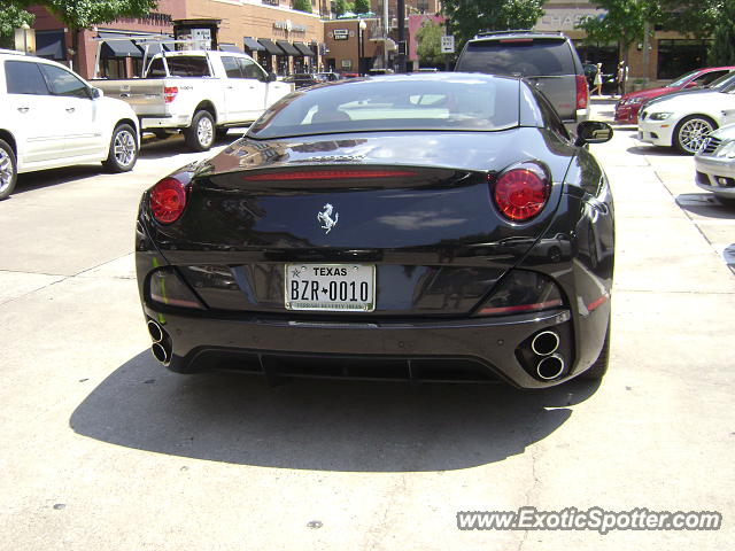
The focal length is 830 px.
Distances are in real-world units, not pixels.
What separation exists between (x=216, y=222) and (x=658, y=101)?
526 inches

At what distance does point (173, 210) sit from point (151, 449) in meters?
1.00

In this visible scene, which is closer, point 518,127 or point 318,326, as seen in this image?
point 318,326

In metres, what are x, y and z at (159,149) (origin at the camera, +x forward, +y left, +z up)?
(16.41, 4.14, 2.49)

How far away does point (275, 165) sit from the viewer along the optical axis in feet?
11.1

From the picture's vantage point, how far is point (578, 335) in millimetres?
3301

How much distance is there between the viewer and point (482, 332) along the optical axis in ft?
10.2

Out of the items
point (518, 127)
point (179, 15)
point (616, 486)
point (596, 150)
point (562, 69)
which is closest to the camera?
point (616, 486)

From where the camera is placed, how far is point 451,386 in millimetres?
4074

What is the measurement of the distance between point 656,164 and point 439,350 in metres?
10.9

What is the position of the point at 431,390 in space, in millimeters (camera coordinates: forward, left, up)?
(4023, -310, -562)

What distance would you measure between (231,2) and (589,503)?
54.6 meters

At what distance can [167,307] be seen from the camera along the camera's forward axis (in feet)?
11.5

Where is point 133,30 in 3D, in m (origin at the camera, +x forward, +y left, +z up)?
(40.81, 11.53, 12.10)

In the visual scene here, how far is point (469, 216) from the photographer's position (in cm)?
312

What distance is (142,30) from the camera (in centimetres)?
4150

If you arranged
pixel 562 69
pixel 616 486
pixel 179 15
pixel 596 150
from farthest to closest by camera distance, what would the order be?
1. pixel 179 15
2. pixel 596 150
3. pixel 562 69
4. pixel 616 486

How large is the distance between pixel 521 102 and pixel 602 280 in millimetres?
1123

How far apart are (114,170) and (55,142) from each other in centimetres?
161

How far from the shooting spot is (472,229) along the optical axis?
3.11 meters

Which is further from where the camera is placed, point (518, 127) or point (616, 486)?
point (518, 127)

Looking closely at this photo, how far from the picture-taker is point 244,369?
11.5 ft

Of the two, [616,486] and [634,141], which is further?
[634,141]
